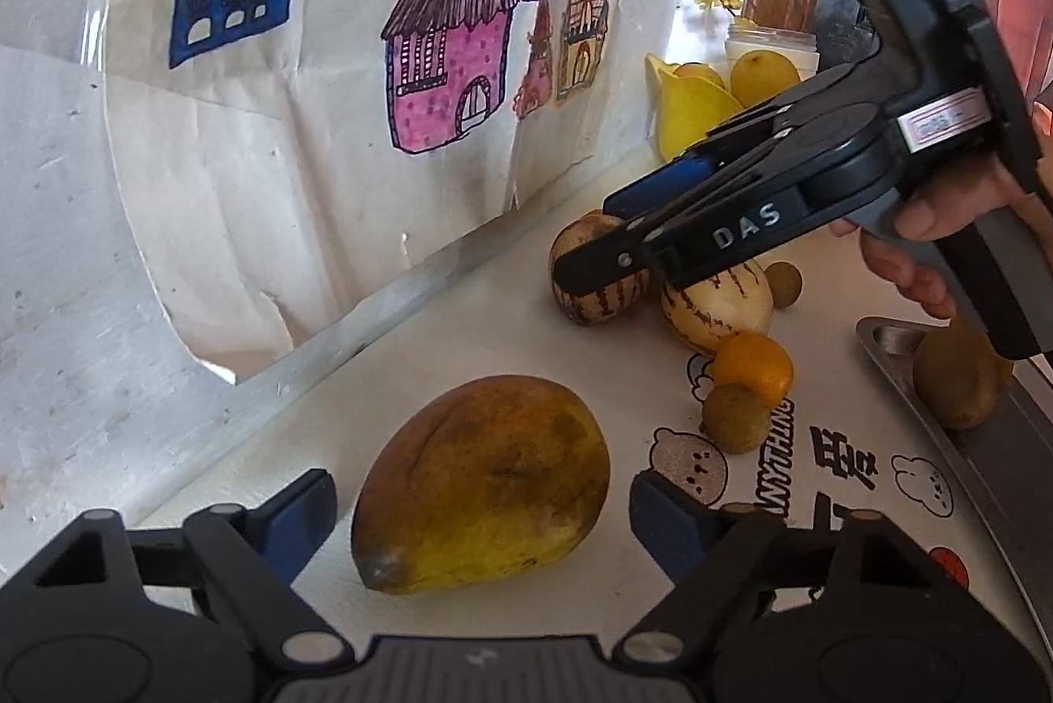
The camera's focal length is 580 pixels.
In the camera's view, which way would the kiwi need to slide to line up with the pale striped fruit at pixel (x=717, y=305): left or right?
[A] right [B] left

B

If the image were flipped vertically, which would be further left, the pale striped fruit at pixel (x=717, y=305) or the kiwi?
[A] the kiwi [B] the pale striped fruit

B

